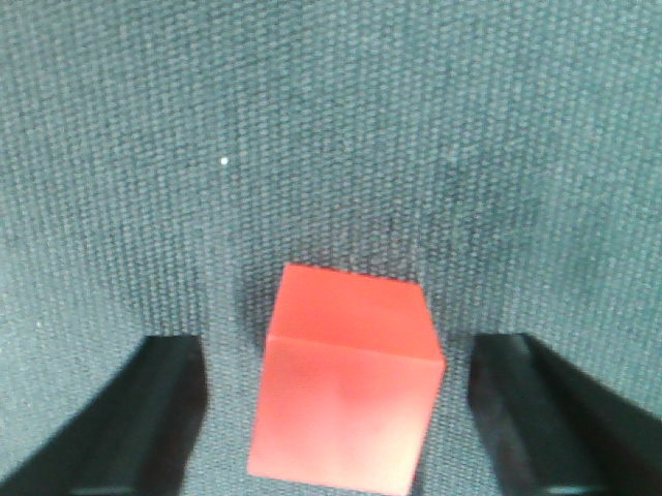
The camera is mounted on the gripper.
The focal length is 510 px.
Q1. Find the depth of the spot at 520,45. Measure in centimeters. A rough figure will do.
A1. The camera is 11 cm from the spot at 520,45.

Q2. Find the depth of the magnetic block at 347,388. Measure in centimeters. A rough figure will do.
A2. The camera is 10 cm from the magnetic block at 347,388.

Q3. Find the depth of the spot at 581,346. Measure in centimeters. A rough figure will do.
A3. The camera is 13 cm from the spot at 581,346.

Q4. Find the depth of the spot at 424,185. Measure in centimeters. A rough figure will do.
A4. The camera is 12 cm from the spot at 424,185.

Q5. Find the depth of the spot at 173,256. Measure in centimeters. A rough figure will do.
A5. The camera is 13 cm from the spot at 173,256.

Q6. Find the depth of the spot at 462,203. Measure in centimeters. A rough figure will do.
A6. The camera is 12 cm from the spot at 462,203.

